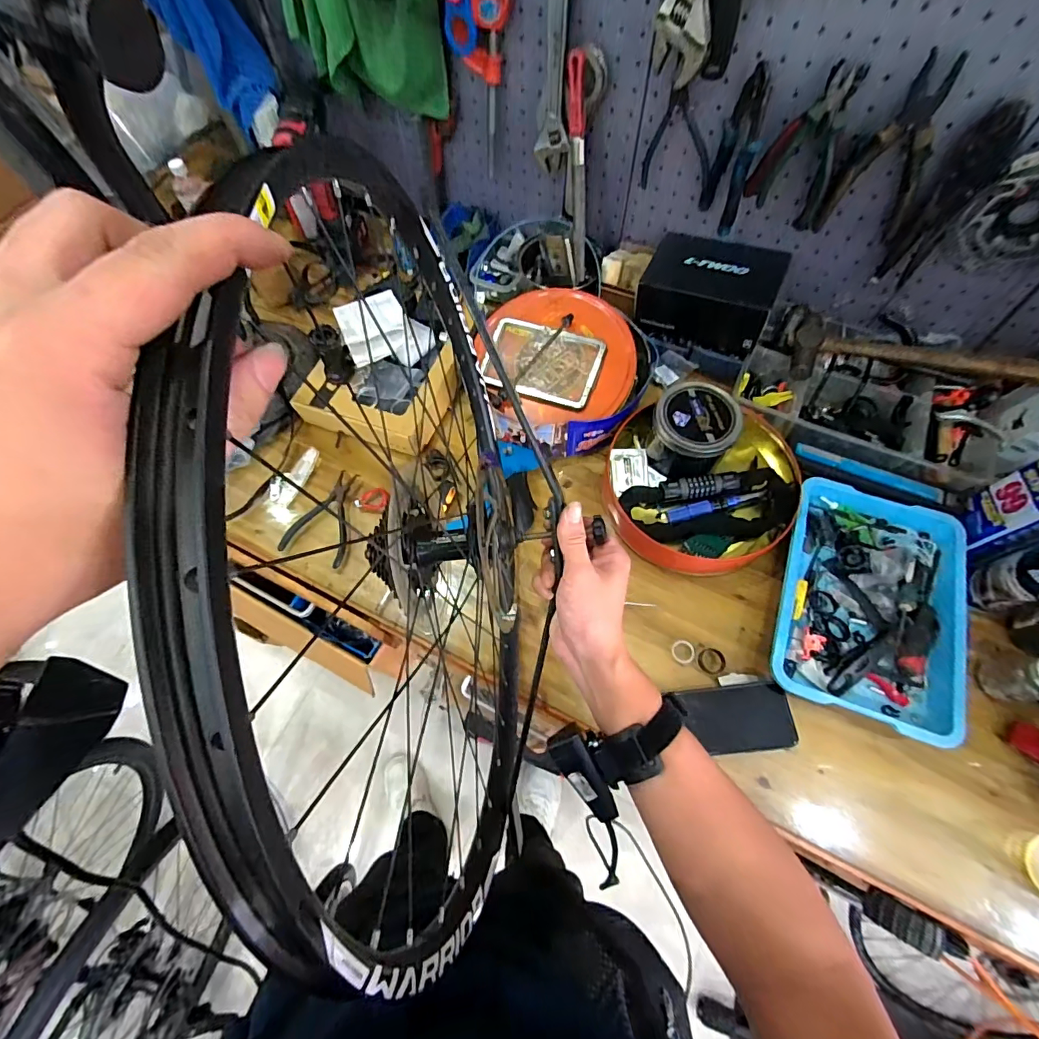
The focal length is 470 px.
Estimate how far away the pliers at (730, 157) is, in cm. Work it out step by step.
Edges: (768, 69), (718, 229)
True span parallel to the image plane ≈ 22.9 cm
Span in the image = √((768 − 718)² + (229 − 69)²) = 168 px
Depth = focal length × true span ÷ span in the image = 470 × 22.9 ÷ 168 = 64.1 cm
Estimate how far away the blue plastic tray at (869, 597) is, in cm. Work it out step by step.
Edges: (806, 480), (959, 746)
True span parallel to the image plane ≈ 41.6 cm
Span in the image = √((959 − 806)² + (746 − 480)²) = 307 px
Depth = focal length × true span ÷ span in the image = 470 × 41.6 ÷ 307 = 63.7 cm
